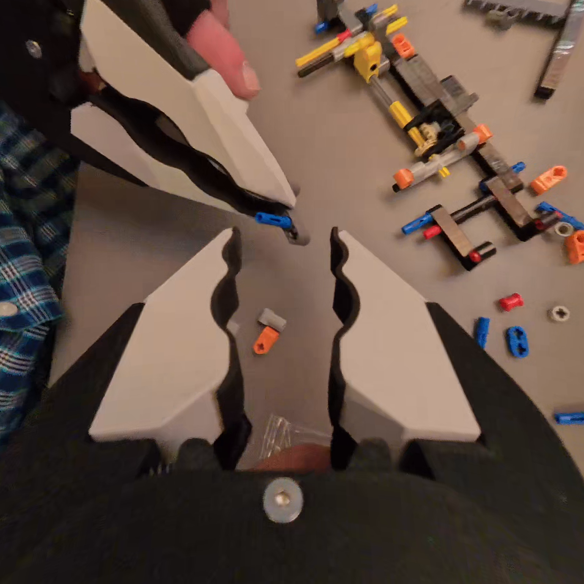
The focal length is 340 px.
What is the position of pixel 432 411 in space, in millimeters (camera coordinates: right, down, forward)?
(27, 23, 68)

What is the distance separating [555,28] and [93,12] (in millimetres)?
241

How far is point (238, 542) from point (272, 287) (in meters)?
0.161

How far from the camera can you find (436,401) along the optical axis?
70mm

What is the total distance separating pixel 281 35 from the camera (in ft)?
0.729

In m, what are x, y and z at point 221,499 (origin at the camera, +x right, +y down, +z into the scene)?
(-0.010, 0.030, 0.052)

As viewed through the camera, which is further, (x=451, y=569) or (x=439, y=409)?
(x=439, y=409)

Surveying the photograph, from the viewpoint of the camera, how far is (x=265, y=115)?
0.218 metres

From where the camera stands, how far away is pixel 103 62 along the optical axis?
11.8 cm

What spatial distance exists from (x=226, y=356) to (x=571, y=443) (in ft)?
0.591

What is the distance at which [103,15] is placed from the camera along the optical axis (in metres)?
0.106

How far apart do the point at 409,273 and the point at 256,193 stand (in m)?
0.098

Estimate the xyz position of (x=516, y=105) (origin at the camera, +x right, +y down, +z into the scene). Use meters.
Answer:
(0.128, -0.107, 0.188)

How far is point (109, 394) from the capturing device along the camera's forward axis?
7.0 cm

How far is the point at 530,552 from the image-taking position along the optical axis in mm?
48

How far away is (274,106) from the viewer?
0.218 m

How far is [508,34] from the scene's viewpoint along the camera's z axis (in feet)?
0.631

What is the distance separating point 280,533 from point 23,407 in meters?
0.243
